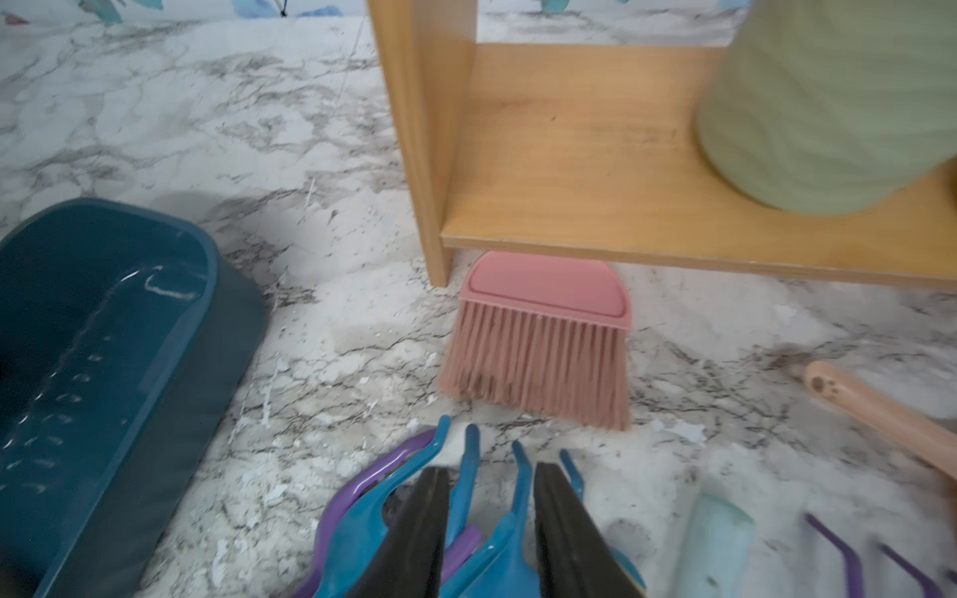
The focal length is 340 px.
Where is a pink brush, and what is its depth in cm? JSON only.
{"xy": [543, 325], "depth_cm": 23.3}
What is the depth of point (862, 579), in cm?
16.2
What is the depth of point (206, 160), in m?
0.319
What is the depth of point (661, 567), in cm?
18.6
